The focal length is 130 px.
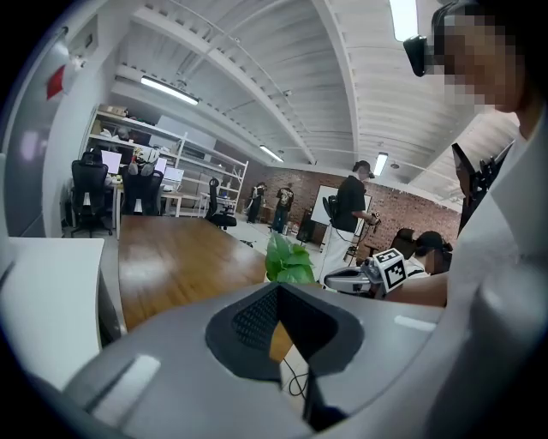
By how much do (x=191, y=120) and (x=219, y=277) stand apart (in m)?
3.96

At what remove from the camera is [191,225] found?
0.75m

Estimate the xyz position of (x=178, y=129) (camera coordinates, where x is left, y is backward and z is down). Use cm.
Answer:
(281.5, -272.3, -253.8)

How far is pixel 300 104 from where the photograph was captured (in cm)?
194.2

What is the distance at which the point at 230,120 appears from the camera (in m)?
2.96

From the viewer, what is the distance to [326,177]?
4.16 meters

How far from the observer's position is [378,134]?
1.91 metres

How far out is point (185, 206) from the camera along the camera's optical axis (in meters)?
3.79

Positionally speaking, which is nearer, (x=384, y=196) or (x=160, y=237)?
(x=160, y=237)

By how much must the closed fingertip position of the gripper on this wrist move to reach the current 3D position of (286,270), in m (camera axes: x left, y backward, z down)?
(-0.012, -0.175, 0.066)

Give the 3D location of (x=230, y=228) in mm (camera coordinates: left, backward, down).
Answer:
(1218, -3246, 259)

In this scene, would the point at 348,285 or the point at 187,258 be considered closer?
the point at 348,285

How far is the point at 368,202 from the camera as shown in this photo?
7.519 ft

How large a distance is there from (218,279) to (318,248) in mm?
3748

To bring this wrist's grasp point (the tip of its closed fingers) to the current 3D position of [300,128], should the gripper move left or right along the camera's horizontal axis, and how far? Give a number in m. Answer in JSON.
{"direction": "right", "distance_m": 0.527}

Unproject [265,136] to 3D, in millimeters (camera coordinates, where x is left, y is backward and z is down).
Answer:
(377, -3688, -2568)

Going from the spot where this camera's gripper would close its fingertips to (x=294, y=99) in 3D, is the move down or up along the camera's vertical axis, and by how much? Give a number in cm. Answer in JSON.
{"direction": "up", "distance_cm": 219.0}

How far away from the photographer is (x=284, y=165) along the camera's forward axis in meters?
4.91

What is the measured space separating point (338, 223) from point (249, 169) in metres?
4.51

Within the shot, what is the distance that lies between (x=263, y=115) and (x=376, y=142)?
2.63 meters

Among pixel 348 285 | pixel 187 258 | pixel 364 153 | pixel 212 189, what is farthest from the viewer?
pixel 364 153

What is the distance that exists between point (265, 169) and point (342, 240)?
4.76 metres

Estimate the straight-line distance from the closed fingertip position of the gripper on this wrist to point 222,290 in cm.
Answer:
32.8

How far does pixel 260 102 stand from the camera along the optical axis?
1.88 m

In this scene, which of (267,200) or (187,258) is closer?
(187,258)

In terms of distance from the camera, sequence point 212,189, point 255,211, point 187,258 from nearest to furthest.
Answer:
point 187,258
point 212,189
point 255,211

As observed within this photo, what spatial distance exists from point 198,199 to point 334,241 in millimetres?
3146
